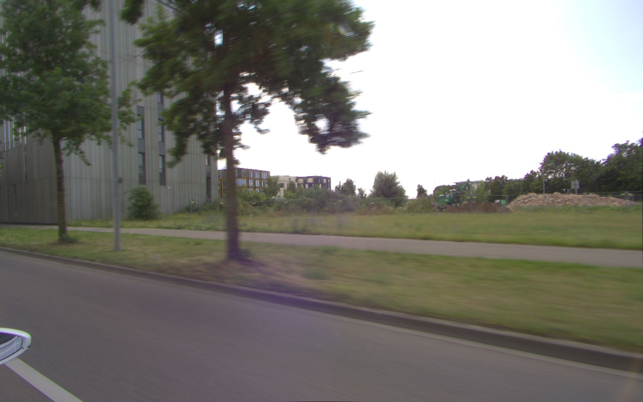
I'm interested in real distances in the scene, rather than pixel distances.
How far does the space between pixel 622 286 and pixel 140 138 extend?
39681mm

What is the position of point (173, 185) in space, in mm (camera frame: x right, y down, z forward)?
(-17476, -2476, 38646)

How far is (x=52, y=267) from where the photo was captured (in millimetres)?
8578

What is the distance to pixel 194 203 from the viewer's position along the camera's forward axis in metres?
41.0

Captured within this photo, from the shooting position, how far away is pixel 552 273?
265 inches

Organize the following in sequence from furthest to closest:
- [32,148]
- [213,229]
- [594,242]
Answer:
[32,148], [213,229], [594,242]

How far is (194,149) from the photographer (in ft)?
135

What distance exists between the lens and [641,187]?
2576 inches

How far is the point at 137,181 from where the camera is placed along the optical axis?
115 ft

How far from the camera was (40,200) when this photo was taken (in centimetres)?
3163

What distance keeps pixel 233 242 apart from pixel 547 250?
28.3 ft

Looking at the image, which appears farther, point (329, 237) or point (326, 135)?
point (329, 237)

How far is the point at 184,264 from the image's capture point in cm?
773

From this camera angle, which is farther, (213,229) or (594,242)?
(213,229)

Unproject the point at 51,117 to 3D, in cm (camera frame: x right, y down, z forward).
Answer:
(-1030, -327, 1254)

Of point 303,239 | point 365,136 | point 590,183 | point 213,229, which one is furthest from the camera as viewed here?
point 590,183

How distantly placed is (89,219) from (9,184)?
16076mm

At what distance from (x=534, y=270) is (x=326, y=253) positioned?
5168mm

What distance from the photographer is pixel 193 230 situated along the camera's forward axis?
59.0ft

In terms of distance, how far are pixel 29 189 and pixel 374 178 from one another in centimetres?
6114

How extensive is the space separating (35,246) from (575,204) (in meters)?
52.3

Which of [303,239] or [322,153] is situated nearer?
[322,153]

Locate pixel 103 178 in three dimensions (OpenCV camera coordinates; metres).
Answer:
(-21.47, -2.77, 32.40)
